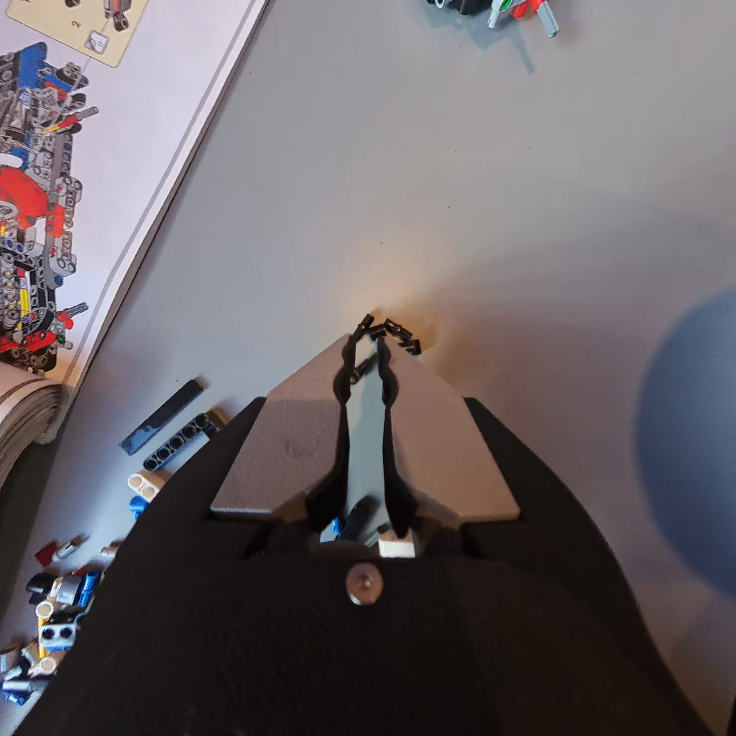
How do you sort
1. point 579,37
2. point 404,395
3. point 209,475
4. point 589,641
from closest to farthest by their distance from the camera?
point 589,641
point 209,475
point 404,395
point 579,37

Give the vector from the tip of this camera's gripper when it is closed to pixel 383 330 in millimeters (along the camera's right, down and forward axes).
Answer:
(9, -5, 9)

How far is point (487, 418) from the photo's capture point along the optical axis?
0.287 ft

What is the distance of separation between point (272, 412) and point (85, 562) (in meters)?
0.157

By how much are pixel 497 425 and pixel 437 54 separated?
0.661 ft

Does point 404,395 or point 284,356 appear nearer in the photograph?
point 404,395

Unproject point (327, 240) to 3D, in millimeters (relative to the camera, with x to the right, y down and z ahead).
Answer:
(-21, -68, 163)

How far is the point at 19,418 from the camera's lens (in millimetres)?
131

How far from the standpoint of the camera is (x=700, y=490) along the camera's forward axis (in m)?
0.174

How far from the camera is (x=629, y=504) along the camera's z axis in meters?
0.172

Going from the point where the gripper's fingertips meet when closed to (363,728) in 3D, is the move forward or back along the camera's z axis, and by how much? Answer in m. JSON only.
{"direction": "back", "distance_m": 0.115}

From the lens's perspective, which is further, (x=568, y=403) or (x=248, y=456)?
(x=568, y=403)

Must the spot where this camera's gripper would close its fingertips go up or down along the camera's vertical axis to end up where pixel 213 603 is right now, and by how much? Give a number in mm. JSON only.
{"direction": "down", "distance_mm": 51}

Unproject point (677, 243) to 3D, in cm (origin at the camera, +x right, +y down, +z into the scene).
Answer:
(17.3, -7.0, 17.3)

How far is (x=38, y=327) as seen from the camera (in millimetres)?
151

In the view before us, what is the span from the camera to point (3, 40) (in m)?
0.151

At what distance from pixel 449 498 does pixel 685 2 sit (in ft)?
0.991

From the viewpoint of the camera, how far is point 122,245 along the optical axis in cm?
15.3

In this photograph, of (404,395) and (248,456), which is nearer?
(248,456)

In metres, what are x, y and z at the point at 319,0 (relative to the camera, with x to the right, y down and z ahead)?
(-0.025, -0.194, 0.163)

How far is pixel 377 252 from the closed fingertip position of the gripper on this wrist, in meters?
0.048

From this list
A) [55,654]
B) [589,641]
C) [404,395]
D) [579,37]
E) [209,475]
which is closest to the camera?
[589,641]

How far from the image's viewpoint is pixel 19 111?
0.496 ft

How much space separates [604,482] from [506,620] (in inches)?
6.66

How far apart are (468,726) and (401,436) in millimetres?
51

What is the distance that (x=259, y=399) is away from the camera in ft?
0.312

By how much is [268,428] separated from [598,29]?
10.61 inches
